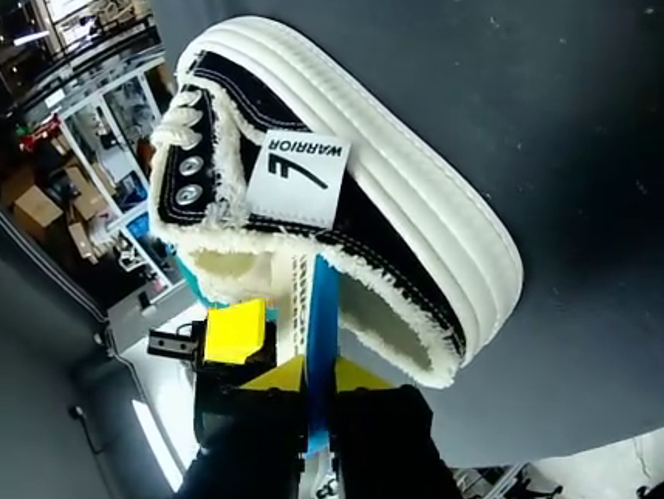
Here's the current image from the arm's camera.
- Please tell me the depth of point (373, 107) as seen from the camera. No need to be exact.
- 12 cm
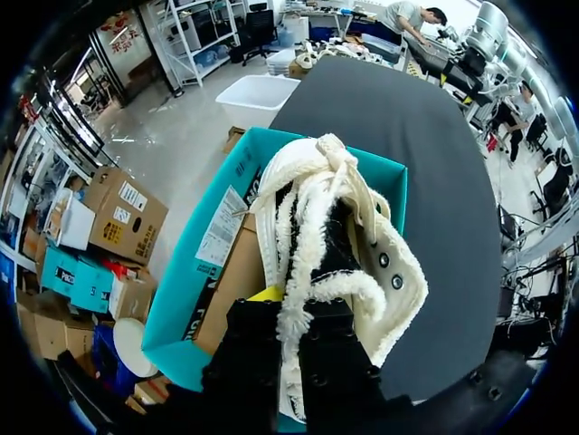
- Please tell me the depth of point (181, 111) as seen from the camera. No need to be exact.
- 196 cm
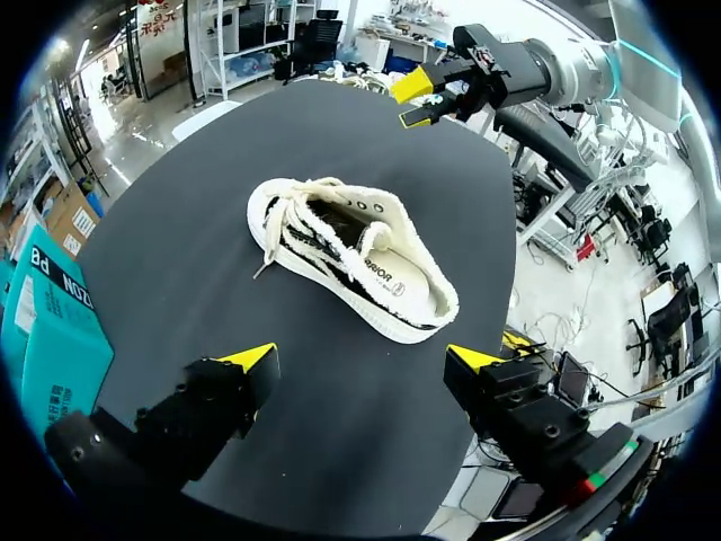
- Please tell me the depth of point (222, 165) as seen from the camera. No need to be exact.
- 33 cm
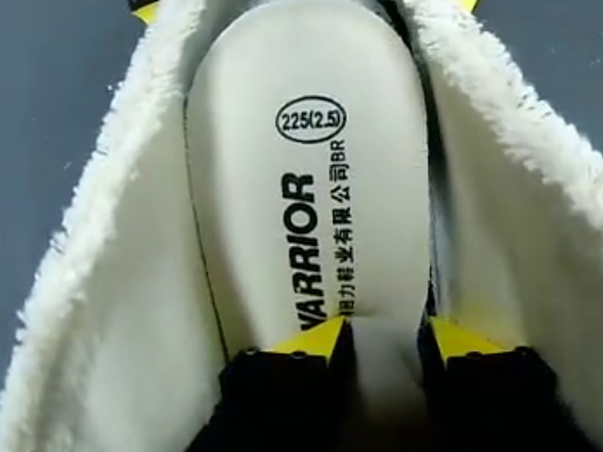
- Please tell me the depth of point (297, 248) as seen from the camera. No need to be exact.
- 9 cm
